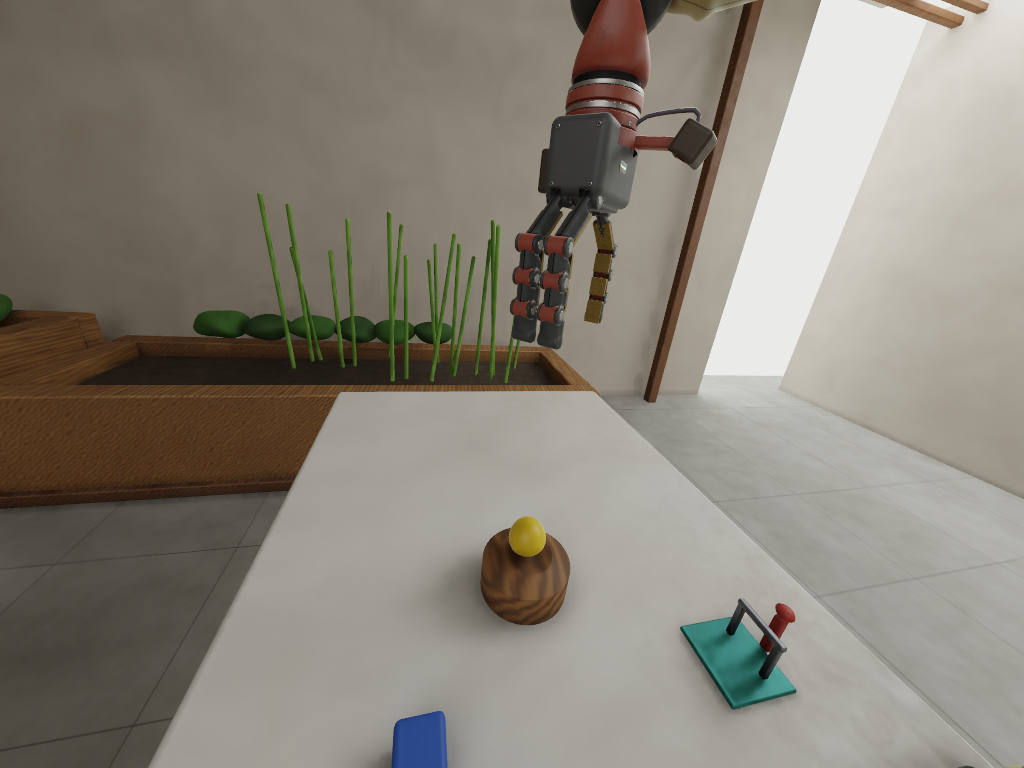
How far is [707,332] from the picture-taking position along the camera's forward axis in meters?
3.141

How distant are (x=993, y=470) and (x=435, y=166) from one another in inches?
160.90

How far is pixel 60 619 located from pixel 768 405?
435.8cm

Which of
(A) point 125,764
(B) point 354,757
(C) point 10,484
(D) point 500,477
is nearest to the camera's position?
(B) point 354,757

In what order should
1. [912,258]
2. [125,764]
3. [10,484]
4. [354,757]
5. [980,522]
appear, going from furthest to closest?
[912,258], [980,522], [10,484], [125,764], [354,757]

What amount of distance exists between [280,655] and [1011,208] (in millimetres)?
4146

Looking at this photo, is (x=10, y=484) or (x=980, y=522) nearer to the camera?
(x=10, y=484)

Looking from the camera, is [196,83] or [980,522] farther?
[980,522]

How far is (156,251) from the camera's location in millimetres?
2067

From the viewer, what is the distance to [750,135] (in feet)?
8.432

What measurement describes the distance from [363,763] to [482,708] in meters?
0.113

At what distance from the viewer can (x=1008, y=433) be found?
2284 mm

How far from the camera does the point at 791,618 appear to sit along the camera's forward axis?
0.411m

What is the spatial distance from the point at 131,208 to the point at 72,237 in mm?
353

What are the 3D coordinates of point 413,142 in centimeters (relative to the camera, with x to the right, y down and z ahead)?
(-58.7, -144.0, 214.1)

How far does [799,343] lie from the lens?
354.9 centimetres

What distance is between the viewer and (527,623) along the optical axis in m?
0.450

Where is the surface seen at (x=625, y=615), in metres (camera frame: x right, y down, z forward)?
(0.151, 0.307, 0.476)

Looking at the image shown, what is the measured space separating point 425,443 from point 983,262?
380.1 centimetres

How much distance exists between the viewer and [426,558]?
1.736 feet

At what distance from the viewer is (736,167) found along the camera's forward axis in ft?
8.650

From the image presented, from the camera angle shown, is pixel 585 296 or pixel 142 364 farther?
pixel 585 296

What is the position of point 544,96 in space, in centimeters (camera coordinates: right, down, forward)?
(19.9, -176.2, 220.0)
